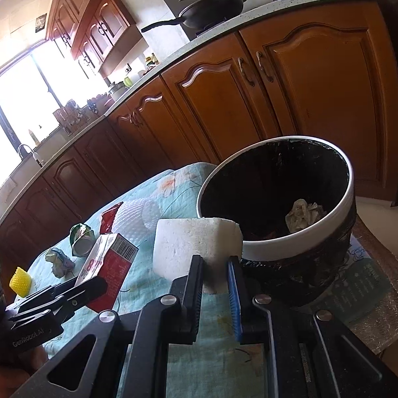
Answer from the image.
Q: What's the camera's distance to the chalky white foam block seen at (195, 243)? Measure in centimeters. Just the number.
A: 13.1
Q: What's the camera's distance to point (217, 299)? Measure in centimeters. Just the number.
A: 17.5
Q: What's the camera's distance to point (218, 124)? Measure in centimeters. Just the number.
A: 84.2
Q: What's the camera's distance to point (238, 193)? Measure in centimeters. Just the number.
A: 32.2
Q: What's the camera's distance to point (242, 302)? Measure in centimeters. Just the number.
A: 7.4
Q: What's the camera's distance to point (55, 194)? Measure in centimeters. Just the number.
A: 127.6
